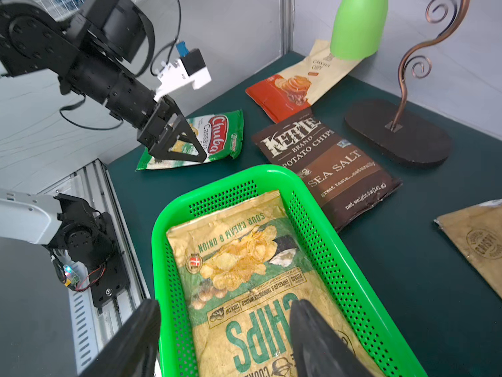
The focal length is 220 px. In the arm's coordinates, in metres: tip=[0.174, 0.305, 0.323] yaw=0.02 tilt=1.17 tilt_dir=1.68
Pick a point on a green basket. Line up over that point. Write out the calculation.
Green basket: pixel (357, 300)
Spot straight below the gripper: (260, 362)
Offset right in the picture ≈ 0.128 m
Offset up in the picture ≈ 0.058 m
Picture right, in the arm's axes = (cos(yaw), sin(yaw)) = (cos(0.02), sin(0.02)) = (1.000, 0.020)
Picture up, in the arm's axes = (-sin(yaw), cos(yaw)) = (-0.020, 1.000)
Move = offset right · picture right + offset up · picture up = 0.128 · (1.000, 0.020) + 0.058 · (-0.020, 1.000) = (0.127, 0.061) m
Goal = tip + move = (0.174, 0.305) + (0.127, 0.061) = (0.301, 0.366) m
Distance to move = √(0.127² + 0.061²) = 0.141 m
Lined up before moving (within 0.02 m)? 0.141 ≥ 0.02, so no
